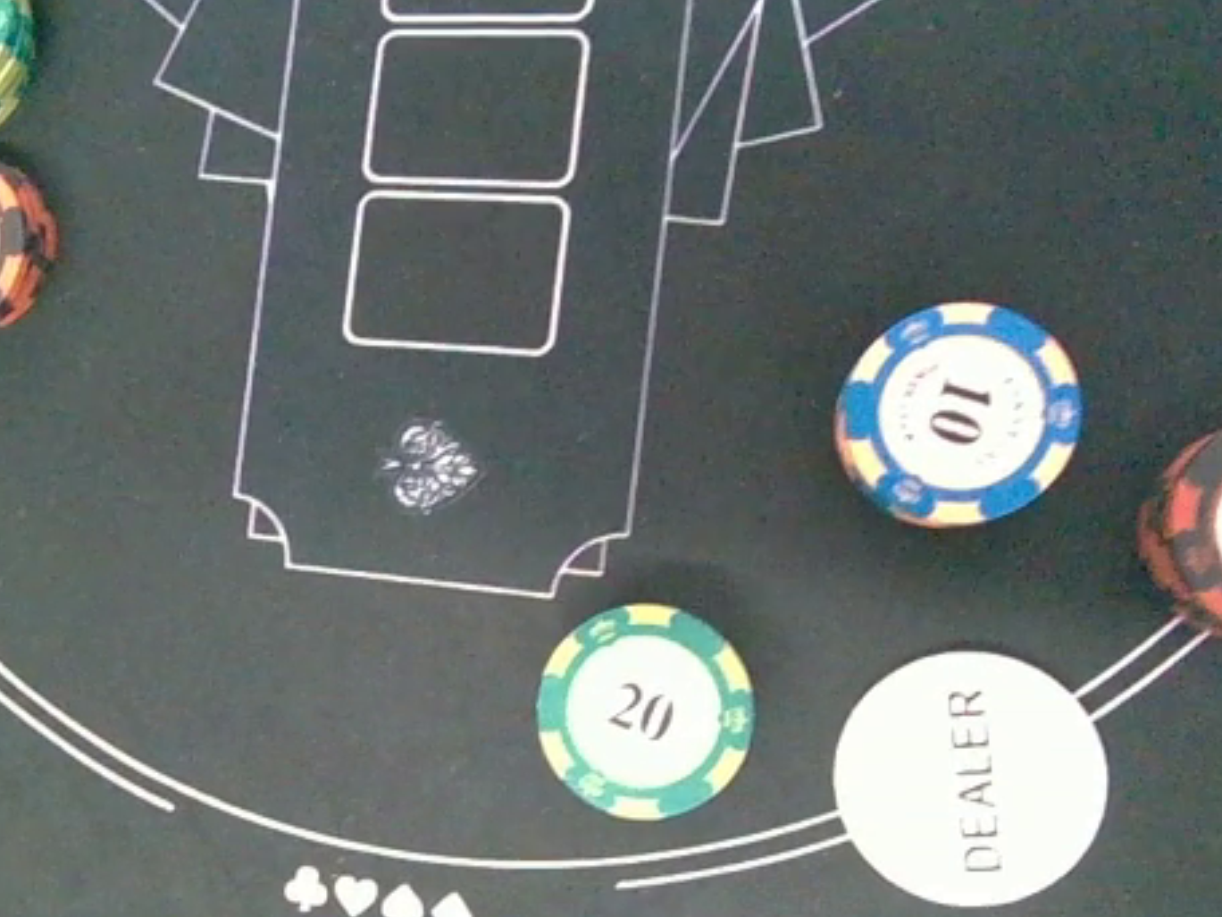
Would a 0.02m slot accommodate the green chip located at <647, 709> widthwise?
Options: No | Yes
No
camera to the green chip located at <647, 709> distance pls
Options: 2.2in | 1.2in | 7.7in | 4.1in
7.7in
